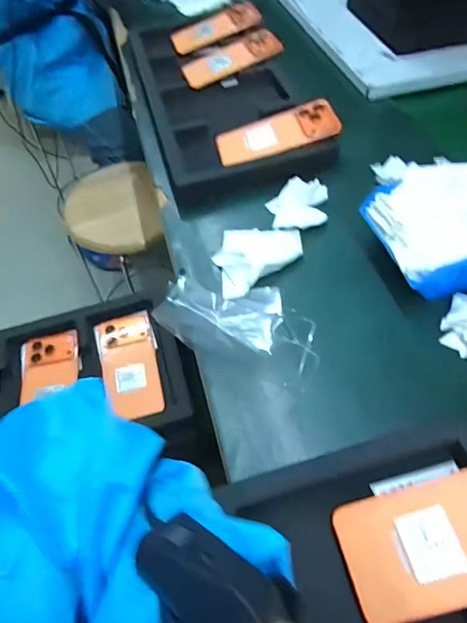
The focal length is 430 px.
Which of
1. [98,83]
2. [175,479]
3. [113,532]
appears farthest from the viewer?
[98,83]

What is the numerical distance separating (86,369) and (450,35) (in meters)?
0.784

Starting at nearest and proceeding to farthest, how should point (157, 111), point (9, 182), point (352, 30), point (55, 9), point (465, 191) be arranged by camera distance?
point (465, 191) → point (157, 111) → point (352, 30) → point (55, 9) → point (9, 182)

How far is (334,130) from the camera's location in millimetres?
561

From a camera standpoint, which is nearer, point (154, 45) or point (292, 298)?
point (292, 298)

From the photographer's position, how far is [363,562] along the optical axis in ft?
1.011

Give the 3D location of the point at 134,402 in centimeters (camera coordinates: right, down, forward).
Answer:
(-13.0, 11.9, 56.7)

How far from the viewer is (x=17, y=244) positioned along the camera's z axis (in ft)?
6.886

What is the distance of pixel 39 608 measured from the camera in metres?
0.193

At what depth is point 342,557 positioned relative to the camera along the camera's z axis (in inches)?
12.36

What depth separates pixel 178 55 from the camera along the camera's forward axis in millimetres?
753

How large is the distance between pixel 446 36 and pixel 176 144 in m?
0.493

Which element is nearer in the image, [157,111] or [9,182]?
[157,111]

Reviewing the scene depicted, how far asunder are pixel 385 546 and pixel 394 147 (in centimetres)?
47.8

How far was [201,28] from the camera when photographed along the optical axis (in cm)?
76.8

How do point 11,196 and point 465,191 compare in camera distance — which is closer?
point 465,191

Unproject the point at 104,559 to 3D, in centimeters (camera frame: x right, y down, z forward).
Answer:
(-6.6, 12.7, 22.1)

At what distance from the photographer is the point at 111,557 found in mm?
221

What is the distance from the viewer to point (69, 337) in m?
0.642

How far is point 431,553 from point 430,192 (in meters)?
0.332

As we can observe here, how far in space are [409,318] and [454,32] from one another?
55.6 centimetres

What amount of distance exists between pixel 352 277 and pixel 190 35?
0.570 meters

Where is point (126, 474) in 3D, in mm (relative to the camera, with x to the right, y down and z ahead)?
(-60, 91, 241)
